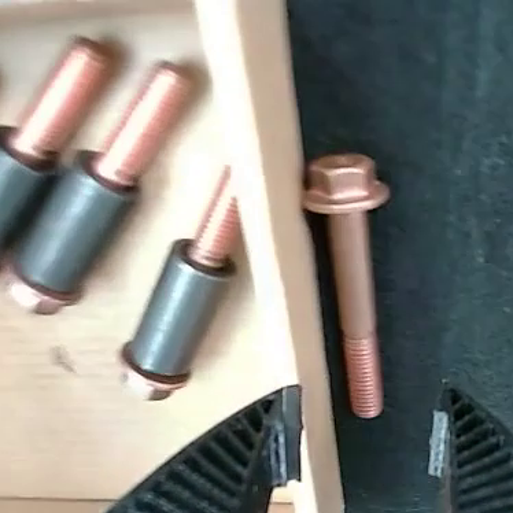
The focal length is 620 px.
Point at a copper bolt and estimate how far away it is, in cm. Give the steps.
Pixel: (137, 137)
Endpoints: (110, 182), (182, 68)
Size in the image = √((182 − 110)² + (182 − 68)²) = 135 px
Actual size ≈ 3.4 cm
Distance = focal length × actual size ÷ size in the image = 620 × 3.4 ÷ 135 = 15.6 cm
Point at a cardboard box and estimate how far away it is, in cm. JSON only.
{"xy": [37, 438], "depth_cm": 21.5}
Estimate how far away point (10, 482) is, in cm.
22.5
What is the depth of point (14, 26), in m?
0.155
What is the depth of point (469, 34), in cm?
13.7
